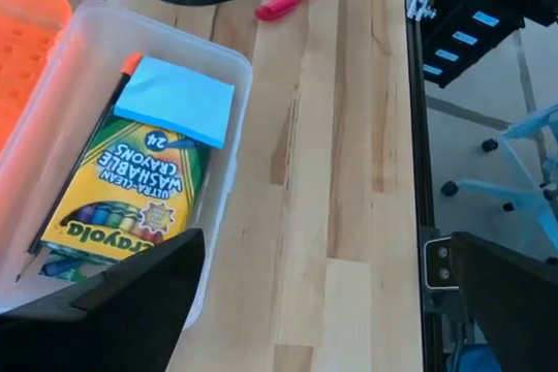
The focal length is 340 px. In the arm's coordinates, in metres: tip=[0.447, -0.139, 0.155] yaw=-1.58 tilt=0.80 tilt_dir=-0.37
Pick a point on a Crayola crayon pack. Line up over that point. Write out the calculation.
Crayola crayon pack: pixel (127, 196)
Going straight down, the gripper lands at: (243, 291)
Gap right in the image ≈ -0.085 m
Gap up in the image ≈ 0.053 m
Image right, in the arm's axes = (cos(yaw), sin(yaw)) = (cos(-1.58), sin(-1.58)) = (-0.009, -1.000)
Image up, in the arm's axes = (-sin(yaw), cos(yaw)) = (1.000, -0.009)
Move = gap right × image right + gap up × image up = -0.085 × (-0.009, -1.000) + 0.053 × (1.000, -0.009) = (0.054, 0.085) m
New position = tip + move = (0.447, -0.139) + (0.054, 0.085) = (0.501, -0.054) m
Length of the move = √(0.054² + 0.085²) = 0.101 m
Lined up before the move (within 0.02 m)? 0.101 ≥ 0.02, so no
